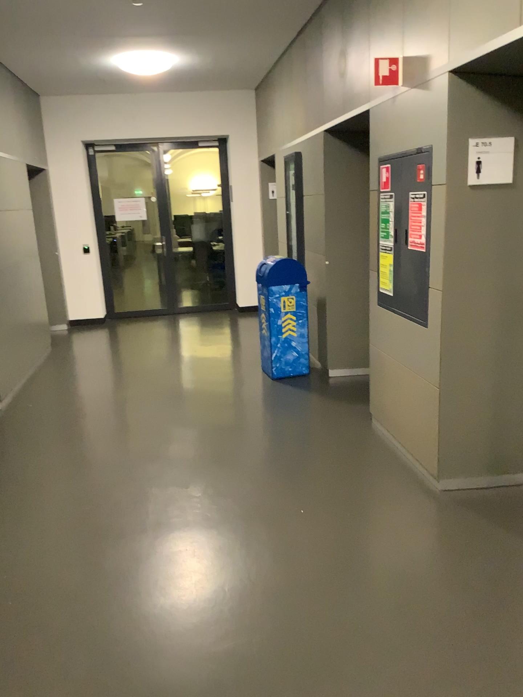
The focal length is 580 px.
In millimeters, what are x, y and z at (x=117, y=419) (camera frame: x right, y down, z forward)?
(-1080, 592, 4355)

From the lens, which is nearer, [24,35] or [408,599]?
[408,599]

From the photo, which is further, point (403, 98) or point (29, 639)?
point (403, 98)

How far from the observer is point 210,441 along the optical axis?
12.8 ft

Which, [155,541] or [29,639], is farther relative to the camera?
[155,541]

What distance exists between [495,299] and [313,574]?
1.57 meters

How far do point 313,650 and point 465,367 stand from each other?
1.57 m

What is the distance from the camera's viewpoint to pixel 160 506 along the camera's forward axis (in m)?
3.07

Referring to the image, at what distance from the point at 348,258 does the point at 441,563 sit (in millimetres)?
3002

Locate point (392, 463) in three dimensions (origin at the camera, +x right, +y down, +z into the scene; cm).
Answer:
(79, 73, 346)

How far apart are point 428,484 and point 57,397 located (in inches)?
124

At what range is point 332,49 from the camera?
14.1 feet

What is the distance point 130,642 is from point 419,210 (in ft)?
8.08

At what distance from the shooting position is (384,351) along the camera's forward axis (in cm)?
375

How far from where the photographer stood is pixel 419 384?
3.19 m

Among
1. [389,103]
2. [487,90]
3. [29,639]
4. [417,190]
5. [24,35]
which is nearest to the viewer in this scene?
[29,639]

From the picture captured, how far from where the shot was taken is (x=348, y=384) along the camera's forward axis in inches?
195

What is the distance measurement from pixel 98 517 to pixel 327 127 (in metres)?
3.20

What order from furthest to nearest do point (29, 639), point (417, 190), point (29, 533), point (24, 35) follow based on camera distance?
point (24, 35) > point (417, 190) > point (29, 533) > point (29, 639)

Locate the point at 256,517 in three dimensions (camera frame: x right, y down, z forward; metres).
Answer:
(-0.02, 0.89, 2.92)

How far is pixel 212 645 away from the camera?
2.09m

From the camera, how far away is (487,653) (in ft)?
6.53

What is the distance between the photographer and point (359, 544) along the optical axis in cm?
265
